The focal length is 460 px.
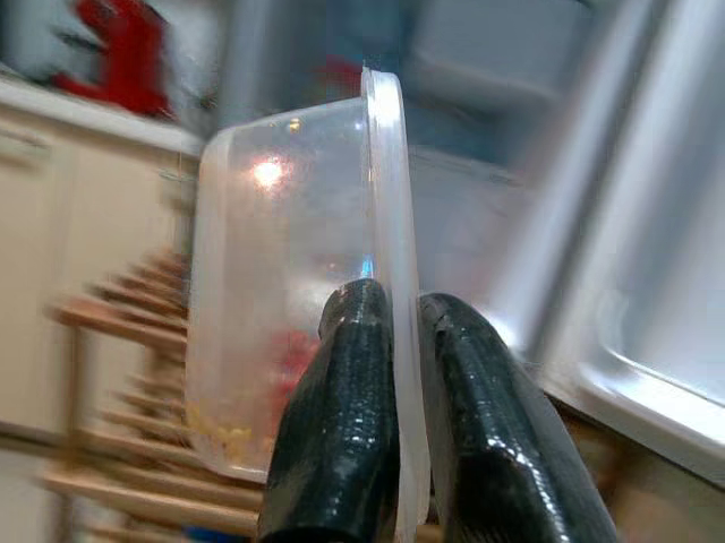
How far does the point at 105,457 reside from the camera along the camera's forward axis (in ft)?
1.66

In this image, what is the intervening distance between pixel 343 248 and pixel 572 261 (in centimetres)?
42.2

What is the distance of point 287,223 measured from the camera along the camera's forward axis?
0.445 feet

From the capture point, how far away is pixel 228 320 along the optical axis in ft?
0.45

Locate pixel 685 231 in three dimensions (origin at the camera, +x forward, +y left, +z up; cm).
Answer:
(40.3, -28.5, 3.1)

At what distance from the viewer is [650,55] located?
1.430 ft

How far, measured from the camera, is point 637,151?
430 millimetres

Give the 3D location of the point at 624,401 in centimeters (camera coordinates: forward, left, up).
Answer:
(37.3, -21.4, -11.0)

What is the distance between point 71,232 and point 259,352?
3.126 feet

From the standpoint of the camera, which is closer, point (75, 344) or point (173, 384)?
point (75, 344)

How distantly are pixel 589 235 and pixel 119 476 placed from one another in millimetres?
560

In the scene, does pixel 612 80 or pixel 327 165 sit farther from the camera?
pixel 612 80

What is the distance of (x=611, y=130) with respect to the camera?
471mm

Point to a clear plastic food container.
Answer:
(288, 283)

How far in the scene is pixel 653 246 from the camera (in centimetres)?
40.3

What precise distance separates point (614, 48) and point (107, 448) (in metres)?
0.70

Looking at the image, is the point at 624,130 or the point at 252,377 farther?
the point at 624,130

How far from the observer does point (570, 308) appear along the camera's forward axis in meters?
0.47
